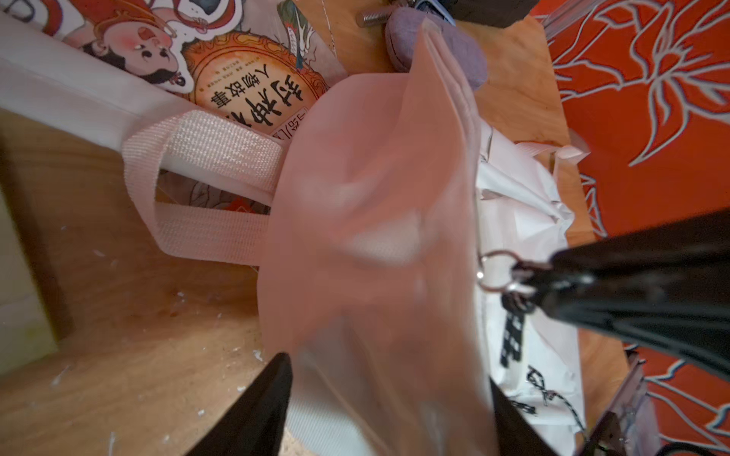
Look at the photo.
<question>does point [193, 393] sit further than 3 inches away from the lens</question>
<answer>Yes</answer>
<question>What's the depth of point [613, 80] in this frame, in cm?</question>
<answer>About 55.4 centimeters</answer>
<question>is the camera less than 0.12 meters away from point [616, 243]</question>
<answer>Yes</answer>
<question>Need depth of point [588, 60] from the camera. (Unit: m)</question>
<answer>About 0.586 meters</answer>
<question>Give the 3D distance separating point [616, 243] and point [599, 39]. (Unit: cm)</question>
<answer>About 78.7 centimeters</answer>
